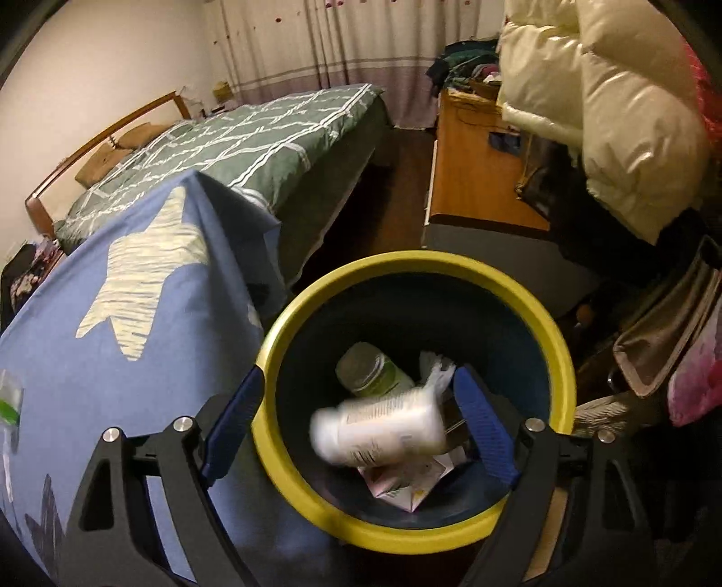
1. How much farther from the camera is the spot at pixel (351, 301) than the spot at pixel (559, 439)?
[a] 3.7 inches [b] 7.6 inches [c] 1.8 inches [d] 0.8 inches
b
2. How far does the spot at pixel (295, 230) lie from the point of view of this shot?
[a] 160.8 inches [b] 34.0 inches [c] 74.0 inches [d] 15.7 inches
b
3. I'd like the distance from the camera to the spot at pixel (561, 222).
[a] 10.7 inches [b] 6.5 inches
a
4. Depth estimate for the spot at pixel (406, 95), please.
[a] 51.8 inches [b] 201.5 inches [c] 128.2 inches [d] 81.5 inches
d
